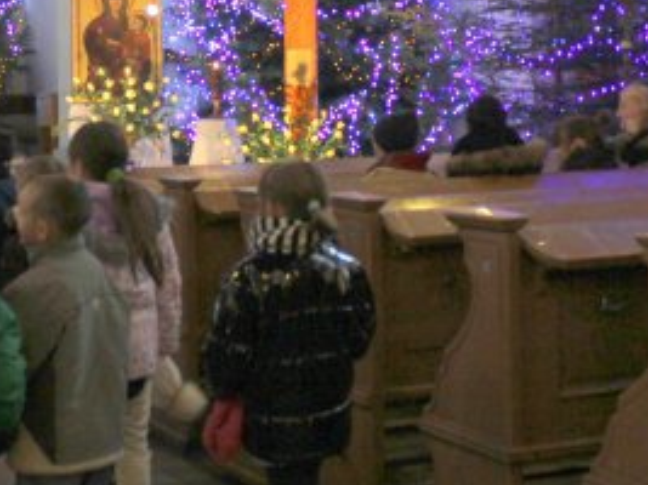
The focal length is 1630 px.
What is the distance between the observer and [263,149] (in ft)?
42.8

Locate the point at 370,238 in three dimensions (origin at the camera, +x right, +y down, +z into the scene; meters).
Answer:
(0.14, -0.01, 5.05)

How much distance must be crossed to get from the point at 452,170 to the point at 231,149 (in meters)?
7.26

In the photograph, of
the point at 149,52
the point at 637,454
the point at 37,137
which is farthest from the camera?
the point at 37,137

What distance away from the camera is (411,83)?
1463 centimetres

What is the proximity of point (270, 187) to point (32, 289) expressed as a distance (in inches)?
25.9

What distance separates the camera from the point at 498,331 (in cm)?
432

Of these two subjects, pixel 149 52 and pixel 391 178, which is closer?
pixel 391 178

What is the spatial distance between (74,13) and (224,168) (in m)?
6.39

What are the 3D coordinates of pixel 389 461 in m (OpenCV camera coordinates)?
(0.20, 0.67, 5.05)

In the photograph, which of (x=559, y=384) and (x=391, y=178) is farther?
(x=391, y=178)

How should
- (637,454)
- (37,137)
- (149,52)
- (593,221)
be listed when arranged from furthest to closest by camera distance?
(37,137)
(149,52)
(593,221)
(637,454)

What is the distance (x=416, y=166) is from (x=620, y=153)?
1.43 m

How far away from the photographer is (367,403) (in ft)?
16.5

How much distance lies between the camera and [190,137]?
48.4 ft

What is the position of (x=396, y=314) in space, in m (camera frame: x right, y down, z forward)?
(0.23, 0.22, 5.19)

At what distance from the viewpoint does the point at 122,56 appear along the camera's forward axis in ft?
45.7

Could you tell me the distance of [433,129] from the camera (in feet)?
46.8

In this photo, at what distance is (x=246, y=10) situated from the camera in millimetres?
14449

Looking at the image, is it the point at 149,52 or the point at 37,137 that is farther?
the point at 37,137

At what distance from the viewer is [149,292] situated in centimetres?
463

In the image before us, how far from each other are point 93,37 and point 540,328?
32.9ft

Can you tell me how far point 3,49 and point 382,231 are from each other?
15263mm
